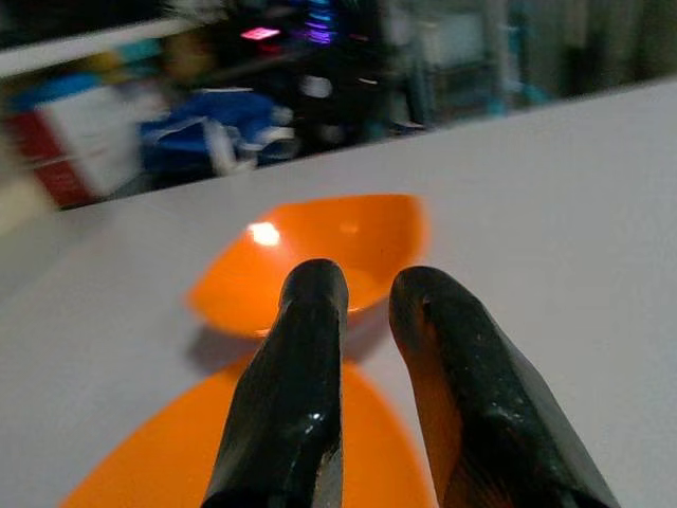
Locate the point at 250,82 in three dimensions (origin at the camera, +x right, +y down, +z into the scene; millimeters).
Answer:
(-195, -370, 942)

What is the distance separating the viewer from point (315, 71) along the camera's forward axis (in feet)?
3.077

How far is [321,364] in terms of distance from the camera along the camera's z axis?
0.208 feet

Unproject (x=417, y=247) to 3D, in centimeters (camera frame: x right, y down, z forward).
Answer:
(5.5, -0.2, 30.2)

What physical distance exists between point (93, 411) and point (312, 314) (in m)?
0.325

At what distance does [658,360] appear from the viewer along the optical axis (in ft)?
0.725

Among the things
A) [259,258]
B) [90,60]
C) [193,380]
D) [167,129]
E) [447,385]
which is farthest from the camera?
[90,60]

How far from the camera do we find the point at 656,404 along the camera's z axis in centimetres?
20.3

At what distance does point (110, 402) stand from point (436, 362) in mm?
333

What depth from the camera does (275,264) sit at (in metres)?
0.377

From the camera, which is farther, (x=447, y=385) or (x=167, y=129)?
(x=167, y=129)

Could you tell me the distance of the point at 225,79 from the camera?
3.168ft

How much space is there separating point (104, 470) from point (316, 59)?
2.906ft

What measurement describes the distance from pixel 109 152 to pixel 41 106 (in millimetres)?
149

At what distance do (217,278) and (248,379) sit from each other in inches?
11.49

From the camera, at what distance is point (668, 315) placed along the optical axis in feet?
0.792

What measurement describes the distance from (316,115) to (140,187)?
420mm

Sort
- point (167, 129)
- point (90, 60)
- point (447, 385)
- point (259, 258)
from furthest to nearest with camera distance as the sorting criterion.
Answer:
point (90, 60) > point (167, 129) > point (259, 258) > point (447, 385)

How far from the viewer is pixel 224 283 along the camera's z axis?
346mm

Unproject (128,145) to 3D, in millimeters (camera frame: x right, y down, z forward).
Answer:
(-494, -246, 1005)

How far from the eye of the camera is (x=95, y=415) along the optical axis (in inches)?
12.53

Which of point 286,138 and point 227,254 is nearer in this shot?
point 227,254

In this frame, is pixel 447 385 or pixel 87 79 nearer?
pixel 447 385
